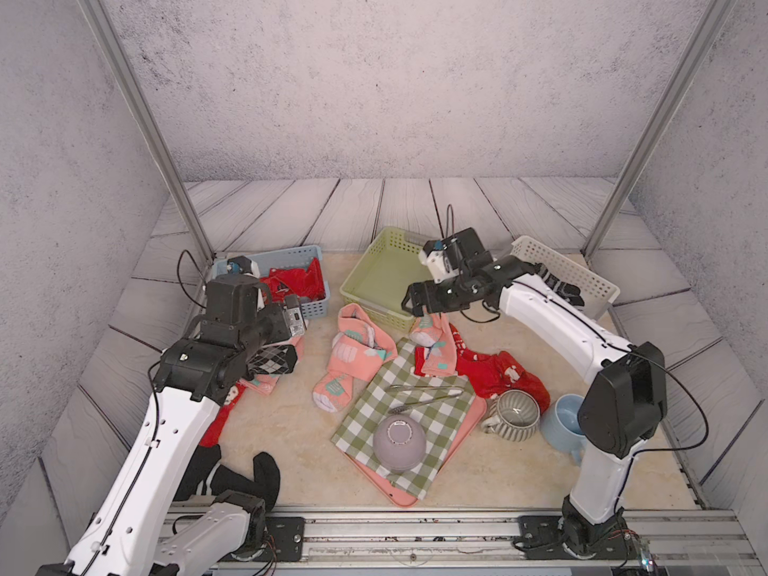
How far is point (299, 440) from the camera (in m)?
0.875
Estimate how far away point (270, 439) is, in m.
0.875
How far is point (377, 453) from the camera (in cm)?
83.2
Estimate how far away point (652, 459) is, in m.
0.845
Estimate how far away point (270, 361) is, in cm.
95.6
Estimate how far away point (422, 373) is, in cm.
95.2
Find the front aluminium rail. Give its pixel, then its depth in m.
(709, 541), 0.752 m
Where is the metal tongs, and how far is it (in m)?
(442, 392), 0.932 m
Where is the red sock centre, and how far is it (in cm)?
(487, 377), 91.6 cm
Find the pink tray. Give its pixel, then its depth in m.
(475, 415), 0.895 m
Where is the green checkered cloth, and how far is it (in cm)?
(440, 403), 91.4 cm
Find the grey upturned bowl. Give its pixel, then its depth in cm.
(400, 442), 79.8 cm
